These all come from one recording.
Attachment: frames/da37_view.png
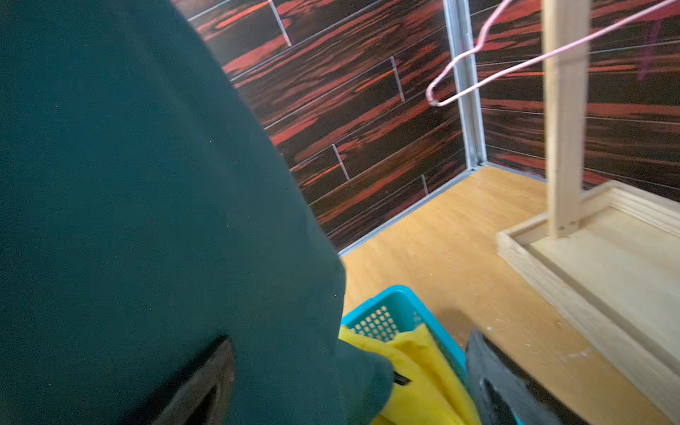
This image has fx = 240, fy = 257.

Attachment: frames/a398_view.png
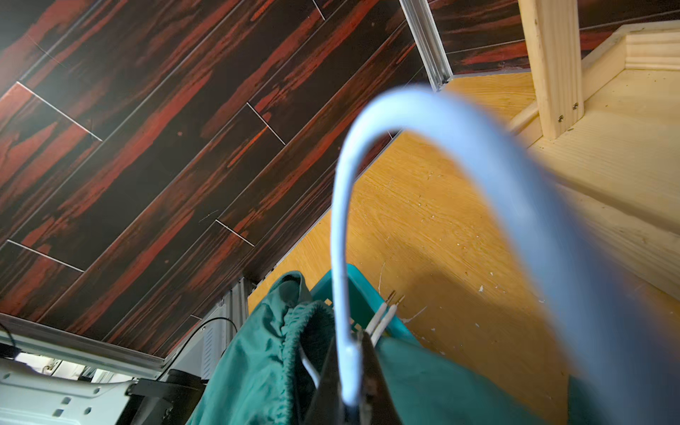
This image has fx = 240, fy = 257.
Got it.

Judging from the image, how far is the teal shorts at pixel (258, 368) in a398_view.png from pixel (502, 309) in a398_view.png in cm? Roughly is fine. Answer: approximately 25 cm
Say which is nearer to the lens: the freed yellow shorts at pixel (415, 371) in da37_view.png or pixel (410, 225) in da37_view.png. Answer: the freed yellow shorts at pixel (415, 371) in da37_view.png
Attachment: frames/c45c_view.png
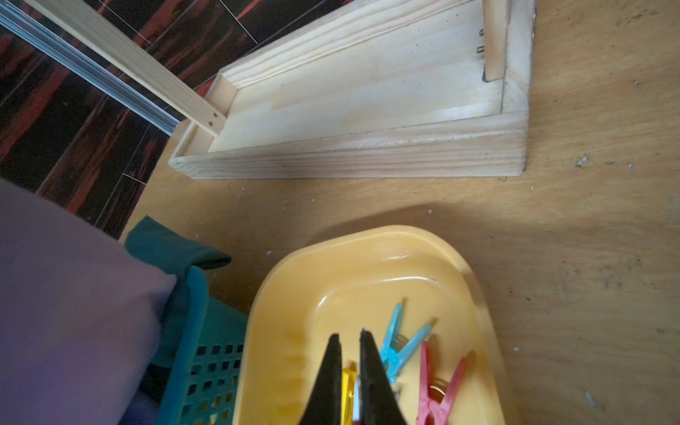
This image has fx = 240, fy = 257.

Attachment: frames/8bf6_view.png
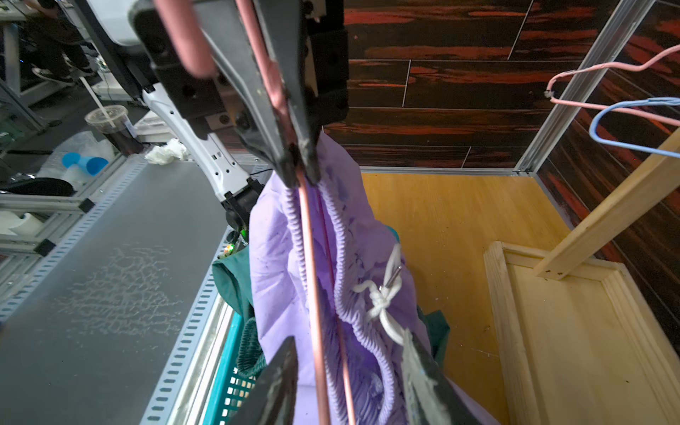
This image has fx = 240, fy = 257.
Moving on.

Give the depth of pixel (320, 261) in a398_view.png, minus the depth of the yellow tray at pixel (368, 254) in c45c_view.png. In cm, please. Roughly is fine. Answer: 30 cm
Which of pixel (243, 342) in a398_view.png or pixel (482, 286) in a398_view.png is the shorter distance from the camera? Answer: pixel (243, 342) in a398_view.png
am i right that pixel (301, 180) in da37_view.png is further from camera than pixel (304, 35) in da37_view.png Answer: yes
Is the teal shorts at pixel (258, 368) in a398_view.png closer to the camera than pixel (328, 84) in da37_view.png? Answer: yes
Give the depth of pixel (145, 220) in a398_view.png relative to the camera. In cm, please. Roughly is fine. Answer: approximately 50 cm
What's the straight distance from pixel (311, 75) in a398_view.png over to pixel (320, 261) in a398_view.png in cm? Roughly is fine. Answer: approximately 38 cm
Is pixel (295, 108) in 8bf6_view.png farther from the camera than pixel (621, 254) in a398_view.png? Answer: no
